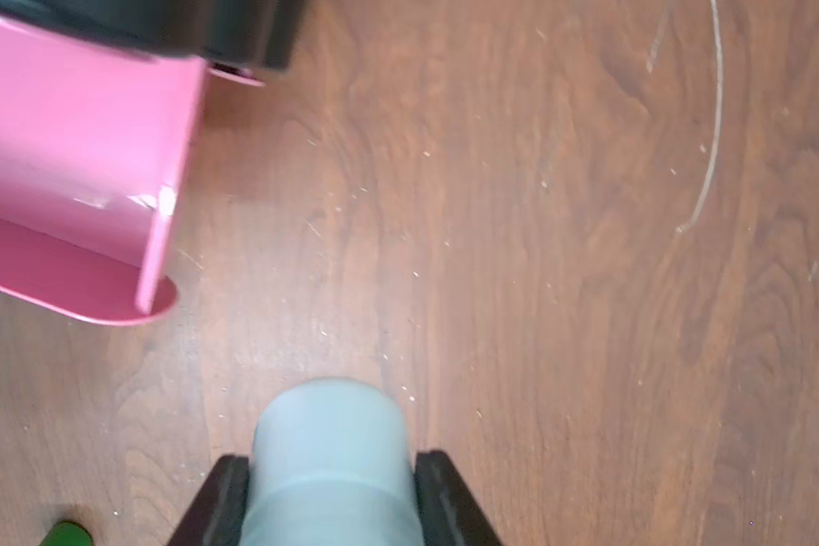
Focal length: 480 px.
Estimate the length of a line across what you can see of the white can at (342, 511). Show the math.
Physical size ≈ 2.7 cm
Edges: (246, 511), (416, 511)
Size in pixels = 416 − 246 = 170 px
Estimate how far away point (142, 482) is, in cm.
31.8
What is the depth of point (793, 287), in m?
0.25
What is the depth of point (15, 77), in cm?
19.3
